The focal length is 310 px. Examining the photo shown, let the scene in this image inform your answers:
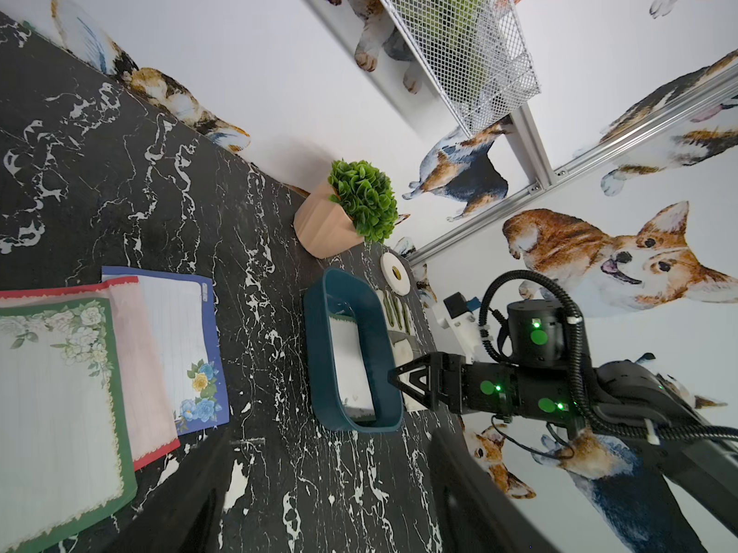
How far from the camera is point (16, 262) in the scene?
0.756 feet

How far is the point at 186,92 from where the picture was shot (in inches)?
17.73

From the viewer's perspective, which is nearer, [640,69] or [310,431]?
[310,431]

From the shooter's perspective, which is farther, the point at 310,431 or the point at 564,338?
the point at 310,431

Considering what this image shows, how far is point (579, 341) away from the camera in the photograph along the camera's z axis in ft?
1.158

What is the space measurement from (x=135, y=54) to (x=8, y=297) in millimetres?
356

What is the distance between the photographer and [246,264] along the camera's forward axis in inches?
17.53

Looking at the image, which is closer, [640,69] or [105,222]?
[105,222]

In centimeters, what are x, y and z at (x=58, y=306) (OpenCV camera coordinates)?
(-27.1, 2.5, 23.7)

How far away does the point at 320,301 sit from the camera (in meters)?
0.471

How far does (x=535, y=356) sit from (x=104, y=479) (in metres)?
0.415

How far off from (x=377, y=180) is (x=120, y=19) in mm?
402

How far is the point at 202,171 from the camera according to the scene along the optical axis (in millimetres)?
448

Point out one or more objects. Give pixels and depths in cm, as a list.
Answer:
- storage box [320, 344]: 44.9 cm

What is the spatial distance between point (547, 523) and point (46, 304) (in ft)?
3.066

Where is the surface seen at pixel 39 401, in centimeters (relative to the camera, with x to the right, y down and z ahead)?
(-25.1, 9.0, 20.7)

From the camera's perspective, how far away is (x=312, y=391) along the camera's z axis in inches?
17.42

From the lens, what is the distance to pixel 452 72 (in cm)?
41.9
